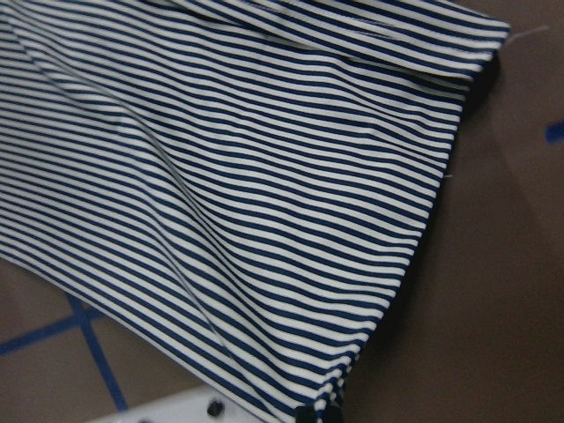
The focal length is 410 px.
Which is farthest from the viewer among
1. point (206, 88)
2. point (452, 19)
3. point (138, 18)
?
point (138, 18)

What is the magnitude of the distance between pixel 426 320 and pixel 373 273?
5.5cm

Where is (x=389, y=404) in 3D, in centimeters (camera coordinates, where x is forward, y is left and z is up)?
(27.3, -7.2, -13.0)

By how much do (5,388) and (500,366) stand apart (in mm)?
398

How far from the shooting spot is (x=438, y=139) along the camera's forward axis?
0.26 meters

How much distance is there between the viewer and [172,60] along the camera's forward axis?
323mm

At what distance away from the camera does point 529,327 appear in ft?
0.82

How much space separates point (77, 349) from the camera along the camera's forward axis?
1.107 ft

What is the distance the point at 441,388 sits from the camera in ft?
0.87

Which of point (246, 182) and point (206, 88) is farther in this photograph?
point (206, 88)

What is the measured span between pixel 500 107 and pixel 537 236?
8.1cm

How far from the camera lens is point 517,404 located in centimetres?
25.5

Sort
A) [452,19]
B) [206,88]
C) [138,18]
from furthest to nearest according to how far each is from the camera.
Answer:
[138,18] → [206,88] → [452,19]

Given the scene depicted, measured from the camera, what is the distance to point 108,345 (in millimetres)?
330

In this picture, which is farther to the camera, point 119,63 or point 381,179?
point 119,63

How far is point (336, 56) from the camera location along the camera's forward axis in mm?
278

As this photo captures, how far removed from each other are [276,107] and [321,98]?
35 mm

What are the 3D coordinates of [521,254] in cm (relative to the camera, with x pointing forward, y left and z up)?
(24.6, -14.4, -2.7)

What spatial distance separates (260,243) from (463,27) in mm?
183

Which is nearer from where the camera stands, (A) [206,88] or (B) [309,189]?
(B) [309,189]

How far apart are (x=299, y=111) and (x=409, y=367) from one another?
18.9 centimetres

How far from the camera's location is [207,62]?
1.031 ft

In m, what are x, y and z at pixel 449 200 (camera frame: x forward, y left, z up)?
(0.254, -0.104, 0.006)
